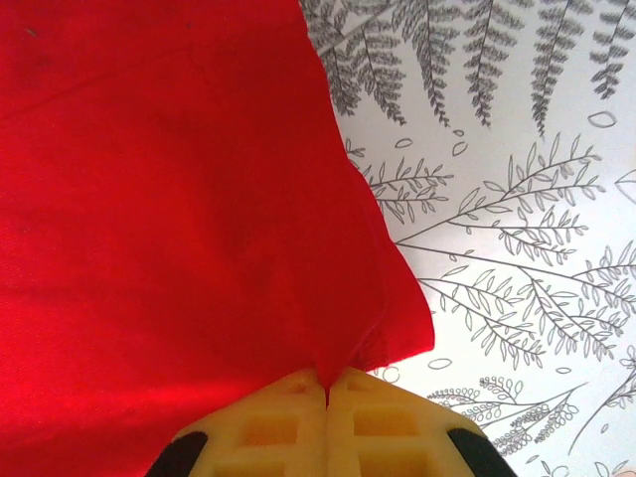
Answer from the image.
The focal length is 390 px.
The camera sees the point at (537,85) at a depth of 11.0 cm.
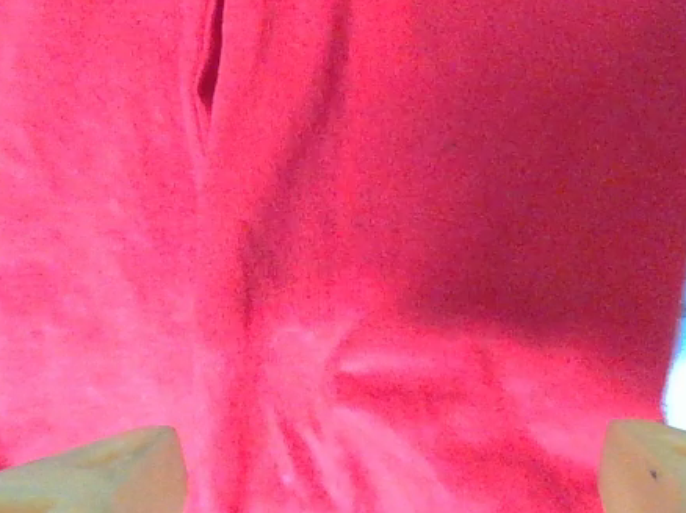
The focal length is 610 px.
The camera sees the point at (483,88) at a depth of 14.3 cm.
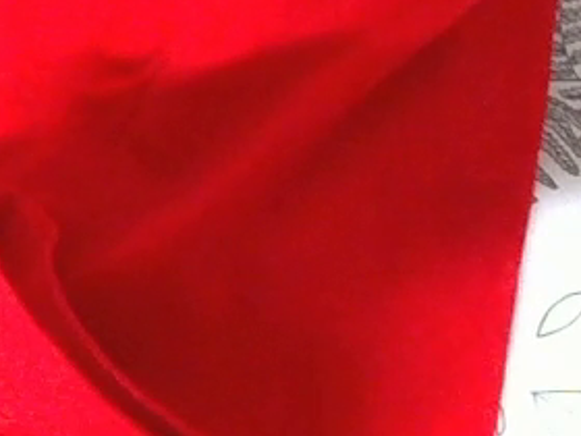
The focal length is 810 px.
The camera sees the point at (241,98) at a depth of 16.8 cm.
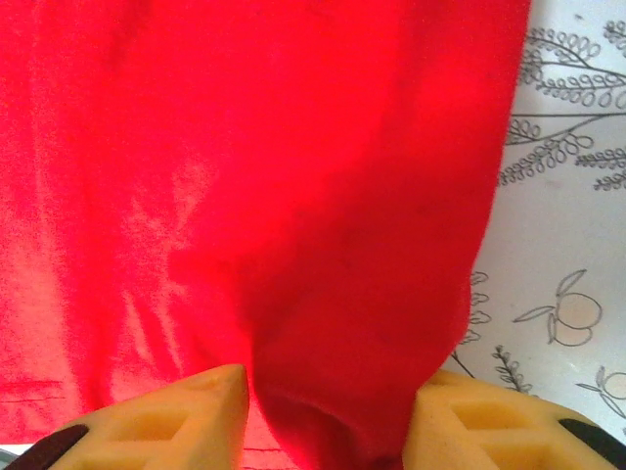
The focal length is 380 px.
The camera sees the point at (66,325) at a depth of 12.4 cm.
